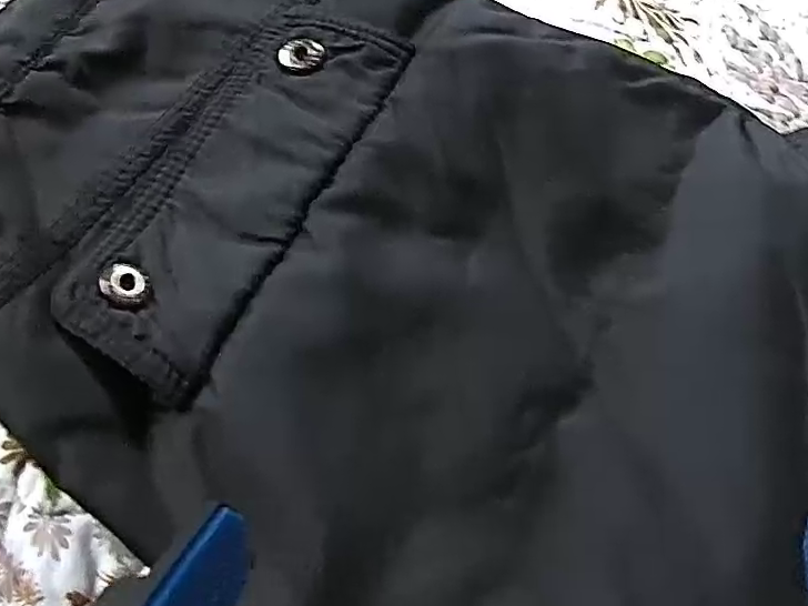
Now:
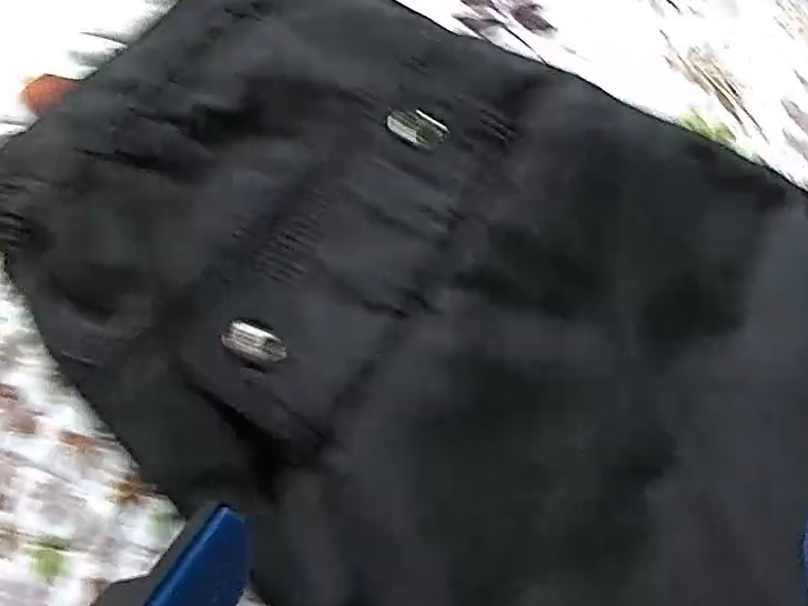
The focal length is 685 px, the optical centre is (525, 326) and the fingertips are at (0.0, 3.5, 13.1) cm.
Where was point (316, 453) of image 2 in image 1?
[189, 395]
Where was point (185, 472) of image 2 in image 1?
[51, 421]
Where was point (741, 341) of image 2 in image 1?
[665, 259]
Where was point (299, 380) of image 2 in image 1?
[171, 319]
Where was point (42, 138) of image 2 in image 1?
out of view
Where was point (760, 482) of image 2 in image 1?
[692, 412]
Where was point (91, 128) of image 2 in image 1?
out of view
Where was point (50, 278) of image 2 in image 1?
out of view
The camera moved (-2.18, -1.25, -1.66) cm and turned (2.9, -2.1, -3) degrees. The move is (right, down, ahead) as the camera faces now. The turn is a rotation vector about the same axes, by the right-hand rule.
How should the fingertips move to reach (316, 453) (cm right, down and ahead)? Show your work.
Same point in image 1: (189, 395)
Lens distortion: too large to triangulate
Estimated depth: about 16.2 cm
Right of the camera: about -5.2 cm
Down from the camera: about 3.1 cm
Offset = (right, down, depth) - fingertips = (-5.2, 3.1, 16.2) - (0.0, 3.5, 13.1) = (-5.2, -0.4, 3.1) cm
Would the fingertips close on that exact spot? no
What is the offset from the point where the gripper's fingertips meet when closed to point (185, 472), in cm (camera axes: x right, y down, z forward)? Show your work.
Same point in image 1: (51, 421)
Lens distortion: too large to triangulate
Estimated depth: about 14.1 cm
Right of the camera: about -7.8 cm
Down from the camera: about 3.3 cm
Offset = (right, down, depth) - fingertips = (-7.8, 3.3, 14.1) - (0.0, 3.5, 13.1) = (-7.8, -0.2, 1.0) cm
Would the fingertips close on that exact spot? no
